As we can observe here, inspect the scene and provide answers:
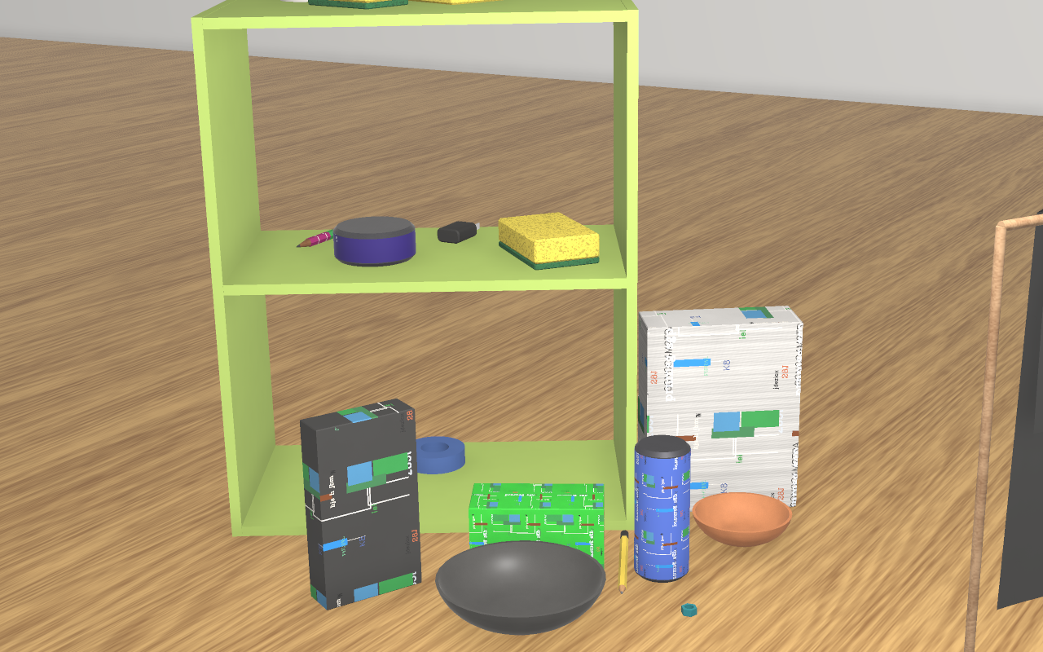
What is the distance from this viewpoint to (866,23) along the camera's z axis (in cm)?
415.3

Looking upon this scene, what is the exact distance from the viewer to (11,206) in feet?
10.281

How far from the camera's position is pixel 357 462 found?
4.623 feet

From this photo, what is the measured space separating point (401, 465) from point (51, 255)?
59.52 inches

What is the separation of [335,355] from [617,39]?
0.749m

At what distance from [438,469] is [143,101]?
3040 mm

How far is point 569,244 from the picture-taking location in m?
1.549

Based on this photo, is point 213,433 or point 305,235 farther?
point 213,433

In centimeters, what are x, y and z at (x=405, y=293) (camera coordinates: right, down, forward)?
(-18.5, -5.1, 245.9)

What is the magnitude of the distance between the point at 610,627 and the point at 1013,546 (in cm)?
37.3

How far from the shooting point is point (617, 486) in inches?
65.84

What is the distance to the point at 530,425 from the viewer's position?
1.882 metres

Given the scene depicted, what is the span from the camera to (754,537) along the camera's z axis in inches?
59.61

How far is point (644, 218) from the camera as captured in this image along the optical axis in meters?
2.929

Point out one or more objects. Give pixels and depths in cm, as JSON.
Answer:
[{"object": "nut", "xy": [688, 610], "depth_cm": 140.5}, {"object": "sponge", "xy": [548, 240], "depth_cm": 154.0}]

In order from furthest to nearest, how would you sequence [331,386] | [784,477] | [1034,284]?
[331,386]
[784,477]
[1034,284]

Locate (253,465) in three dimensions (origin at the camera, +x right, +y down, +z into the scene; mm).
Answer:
(-289, 151, 1663)

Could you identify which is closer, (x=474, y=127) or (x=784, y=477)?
(x=784, y=477)
